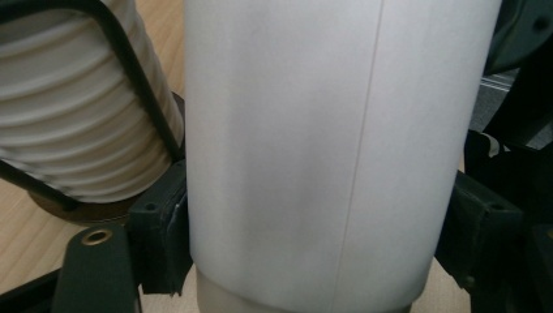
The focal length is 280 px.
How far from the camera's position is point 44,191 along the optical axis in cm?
14.0

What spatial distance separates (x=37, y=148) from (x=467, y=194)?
15.2 cm

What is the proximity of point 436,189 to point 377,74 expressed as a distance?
1.14 inches

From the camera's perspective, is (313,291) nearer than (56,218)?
Yes

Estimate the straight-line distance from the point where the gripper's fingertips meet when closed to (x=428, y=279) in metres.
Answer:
0.112

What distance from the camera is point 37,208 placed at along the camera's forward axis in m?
0.171

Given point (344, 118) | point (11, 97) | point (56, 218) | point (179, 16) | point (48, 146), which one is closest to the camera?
point (344, 118)

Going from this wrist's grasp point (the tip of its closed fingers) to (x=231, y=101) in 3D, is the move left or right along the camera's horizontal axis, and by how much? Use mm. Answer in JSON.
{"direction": "left", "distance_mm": 18}

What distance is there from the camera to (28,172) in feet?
0.421

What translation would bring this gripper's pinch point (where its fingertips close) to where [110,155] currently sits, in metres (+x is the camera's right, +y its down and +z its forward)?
(-0.088, -0.008, 0.020)

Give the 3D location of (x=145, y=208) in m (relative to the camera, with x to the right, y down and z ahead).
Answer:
(-0.032, 0.012, 0.069)

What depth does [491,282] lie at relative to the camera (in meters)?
0.069

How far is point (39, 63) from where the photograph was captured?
3.47 inches

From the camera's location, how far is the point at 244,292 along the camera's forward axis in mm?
64

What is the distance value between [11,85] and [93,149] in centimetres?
4.1

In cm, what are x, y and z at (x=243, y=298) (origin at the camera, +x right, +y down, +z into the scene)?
(-0.8, 3.2, 6.5)

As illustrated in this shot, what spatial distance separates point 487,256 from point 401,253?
0.080ft

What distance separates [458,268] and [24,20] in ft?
0.442

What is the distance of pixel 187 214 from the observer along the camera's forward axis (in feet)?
0.250

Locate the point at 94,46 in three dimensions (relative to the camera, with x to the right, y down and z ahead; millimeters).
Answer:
(-63, -38, 97)

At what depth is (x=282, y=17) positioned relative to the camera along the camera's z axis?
0.158 feet

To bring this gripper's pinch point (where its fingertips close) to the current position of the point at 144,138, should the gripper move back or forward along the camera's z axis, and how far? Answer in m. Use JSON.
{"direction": "forward", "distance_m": 0.028}

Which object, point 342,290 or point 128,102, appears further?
point 128,102

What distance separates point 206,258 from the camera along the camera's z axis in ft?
0.224

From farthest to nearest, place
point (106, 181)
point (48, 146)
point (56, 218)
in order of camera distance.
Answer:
point (56, 218), point (106, 181), point (48, 146)

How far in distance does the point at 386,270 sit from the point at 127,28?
0.393 feet
